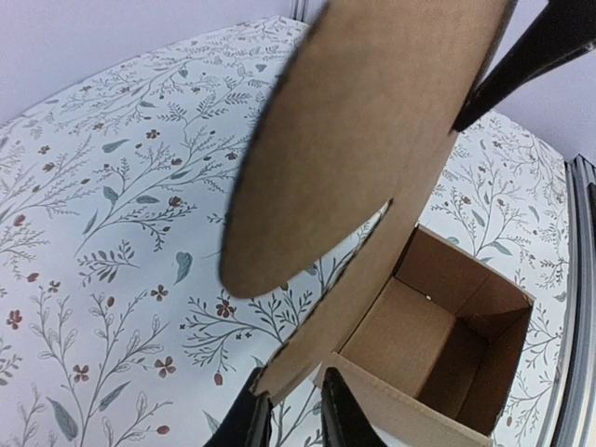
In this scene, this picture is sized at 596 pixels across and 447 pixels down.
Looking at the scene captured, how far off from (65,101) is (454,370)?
1.815ft

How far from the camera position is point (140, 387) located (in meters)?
0.167

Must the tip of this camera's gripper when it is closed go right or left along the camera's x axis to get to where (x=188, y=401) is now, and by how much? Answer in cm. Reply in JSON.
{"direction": "left", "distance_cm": 6.7}

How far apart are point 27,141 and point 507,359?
20.73 inches

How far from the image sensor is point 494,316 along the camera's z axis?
7.53 inches

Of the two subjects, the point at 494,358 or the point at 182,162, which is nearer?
the point at 494,358

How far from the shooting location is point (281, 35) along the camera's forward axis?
0.559 meters

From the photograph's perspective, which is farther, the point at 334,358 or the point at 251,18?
the point at 251,18

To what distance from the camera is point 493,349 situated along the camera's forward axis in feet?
0.615

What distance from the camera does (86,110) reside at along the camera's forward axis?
0.343m

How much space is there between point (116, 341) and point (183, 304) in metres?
0.056

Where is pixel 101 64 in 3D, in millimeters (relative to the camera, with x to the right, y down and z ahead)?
(-317, -250, 410)

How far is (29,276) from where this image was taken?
196 mm

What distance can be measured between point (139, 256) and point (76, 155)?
0.167 metres

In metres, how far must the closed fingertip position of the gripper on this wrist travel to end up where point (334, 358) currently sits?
0.053

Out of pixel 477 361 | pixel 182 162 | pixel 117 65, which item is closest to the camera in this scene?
pixel 477 361

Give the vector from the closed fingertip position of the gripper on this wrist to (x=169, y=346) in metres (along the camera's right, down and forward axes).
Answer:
(-0.084, 0.033, 0.095)

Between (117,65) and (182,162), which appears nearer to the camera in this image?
(182,162)

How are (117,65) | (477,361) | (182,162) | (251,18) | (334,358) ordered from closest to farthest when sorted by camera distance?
(334,358)
(477,361)
(182,162)
(117,65)
(251,18)

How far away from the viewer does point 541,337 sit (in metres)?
0.217

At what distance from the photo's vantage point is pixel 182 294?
0.213 metres

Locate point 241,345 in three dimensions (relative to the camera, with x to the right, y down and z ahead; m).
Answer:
(-0.035, 0.084, 0.196)

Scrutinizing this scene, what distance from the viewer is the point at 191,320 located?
0.202 m

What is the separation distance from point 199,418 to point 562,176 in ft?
1.934

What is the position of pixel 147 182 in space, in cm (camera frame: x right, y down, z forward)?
(-13.9, -3.4, 27.7)

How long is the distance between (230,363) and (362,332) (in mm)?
92

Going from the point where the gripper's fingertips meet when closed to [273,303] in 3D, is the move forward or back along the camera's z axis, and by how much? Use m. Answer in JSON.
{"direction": "forward", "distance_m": 0.127}
